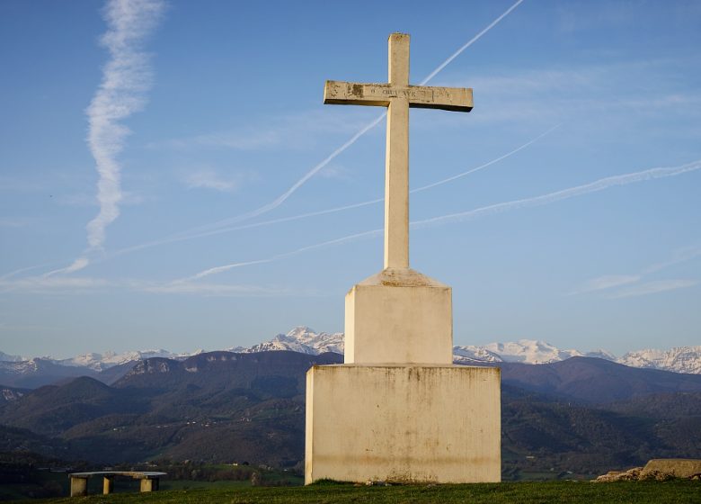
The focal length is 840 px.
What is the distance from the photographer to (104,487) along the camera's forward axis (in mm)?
19422

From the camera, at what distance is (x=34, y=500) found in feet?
53.9

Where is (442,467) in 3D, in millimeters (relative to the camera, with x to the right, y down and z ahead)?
(1680, 3925, 15320)

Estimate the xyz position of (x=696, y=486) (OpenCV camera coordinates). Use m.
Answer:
(5.88, 3.97, 14.26)

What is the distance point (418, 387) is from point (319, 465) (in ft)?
7.53

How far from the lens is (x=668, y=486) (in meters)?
14.3

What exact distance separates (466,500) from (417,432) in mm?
2651

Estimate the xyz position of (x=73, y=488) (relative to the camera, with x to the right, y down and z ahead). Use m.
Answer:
(-5.98, 5.08, 18.11)

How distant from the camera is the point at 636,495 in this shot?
13.3 m

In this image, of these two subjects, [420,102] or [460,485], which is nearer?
[460,485]

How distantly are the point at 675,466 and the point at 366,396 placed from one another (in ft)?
19.7

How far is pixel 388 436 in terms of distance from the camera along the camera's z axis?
15.3 m

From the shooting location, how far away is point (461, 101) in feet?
58.2

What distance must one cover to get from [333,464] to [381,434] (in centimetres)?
104

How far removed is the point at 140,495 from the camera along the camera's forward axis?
1544cm

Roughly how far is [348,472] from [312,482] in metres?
0.67

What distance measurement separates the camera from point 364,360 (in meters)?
15.9

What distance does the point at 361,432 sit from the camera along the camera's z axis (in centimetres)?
1529

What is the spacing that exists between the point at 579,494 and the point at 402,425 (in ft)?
11.0
